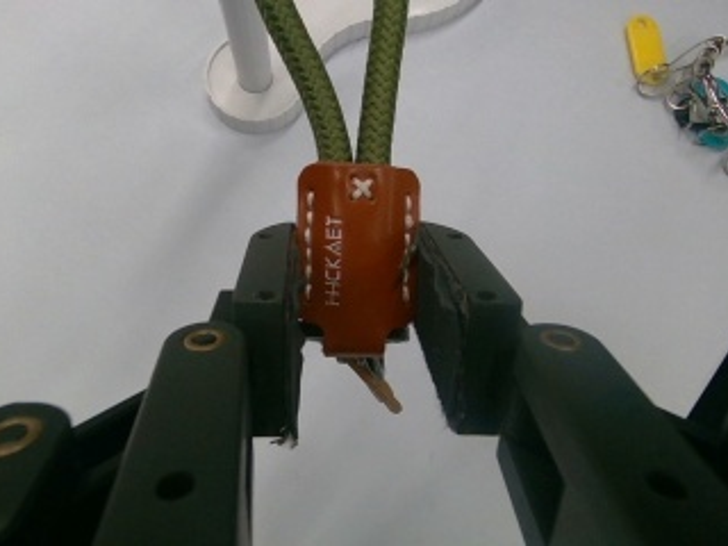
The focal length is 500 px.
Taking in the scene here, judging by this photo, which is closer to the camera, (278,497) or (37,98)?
(278,497)

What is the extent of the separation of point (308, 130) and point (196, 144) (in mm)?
66

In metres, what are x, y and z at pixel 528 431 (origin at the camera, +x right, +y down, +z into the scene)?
(0.024, 0.024, 0.076)

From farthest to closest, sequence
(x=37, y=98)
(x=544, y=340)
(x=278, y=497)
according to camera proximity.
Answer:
(x=37, y=98) → (x=278, y=497) → (x=544, y=340)

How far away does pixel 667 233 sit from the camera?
0.307 meters

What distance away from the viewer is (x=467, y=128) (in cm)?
30.3

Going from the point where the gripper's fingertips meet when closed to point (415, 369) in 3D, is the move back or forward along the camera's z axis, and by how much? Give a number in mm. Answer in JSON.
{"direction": "forward", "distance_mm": 167}

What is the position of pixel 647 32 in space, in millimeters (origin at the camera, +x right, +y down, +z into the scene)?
(178, -152, 325)

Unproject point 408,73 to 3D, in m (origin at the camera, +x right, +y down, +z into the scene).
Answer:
(0.026, -0.122, 0.304)

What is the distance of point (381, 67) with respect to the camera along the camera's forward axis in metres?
0.102

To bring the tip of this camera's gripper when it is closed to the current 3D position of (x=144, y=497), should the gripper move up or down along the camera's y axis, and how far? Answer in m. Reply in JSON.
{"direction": "down", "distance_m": 0.027}

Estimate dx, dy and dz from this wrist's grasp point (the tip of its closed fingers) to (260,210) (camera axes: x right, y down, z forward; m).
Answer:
(-0.056, -0.031, 0.171)

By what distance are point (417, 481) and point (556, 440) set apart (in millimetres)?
220

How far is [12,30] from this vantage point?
0.279 meters

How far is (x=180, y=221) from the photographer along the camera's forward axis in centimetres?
27.2

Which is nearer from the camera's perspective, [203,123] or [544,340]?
[544,340]

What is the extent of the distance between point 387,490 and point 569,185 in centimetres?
20.5

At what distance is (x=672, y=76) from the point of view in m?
0.318

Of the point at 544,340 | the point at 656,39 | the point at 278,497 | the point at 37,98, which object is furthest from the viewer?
the point at 656,39

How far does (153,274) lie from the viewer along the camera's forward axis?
265 mm

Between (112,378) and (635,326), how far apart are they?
29.4 centimetres

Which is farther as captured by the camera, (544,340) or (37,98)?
(37,98)

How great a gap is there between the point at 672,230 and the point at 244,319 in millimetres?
309

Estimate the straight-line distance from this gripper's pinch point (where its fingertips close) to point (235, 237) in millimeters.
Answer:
181

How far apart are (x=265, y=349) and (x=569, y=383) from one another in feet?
0.145

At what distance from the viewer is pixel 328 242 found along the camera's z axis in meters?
0.099

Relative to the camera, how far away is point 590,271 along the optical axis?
297 mm
